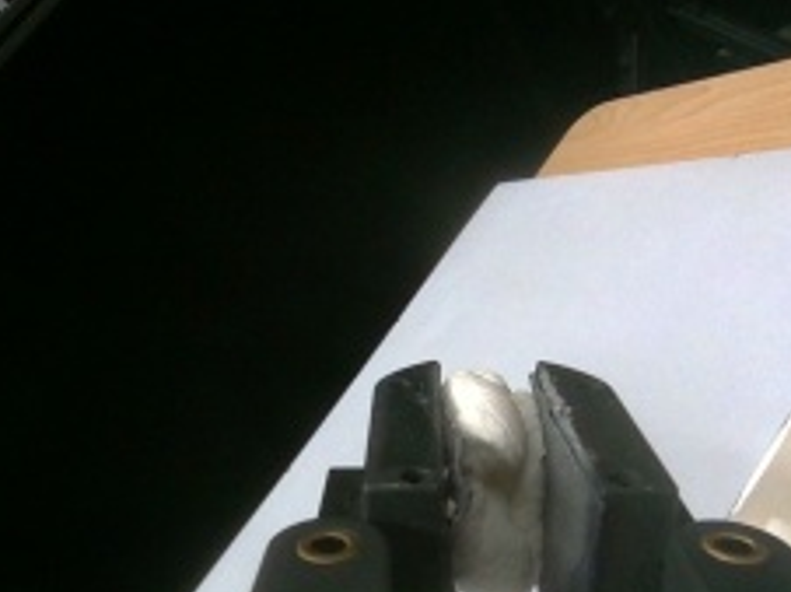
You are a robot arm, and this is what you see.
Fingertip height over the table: 15.4 cm.
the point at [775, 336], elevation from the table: 0.0 cm.
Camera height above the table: 22.0 cm.
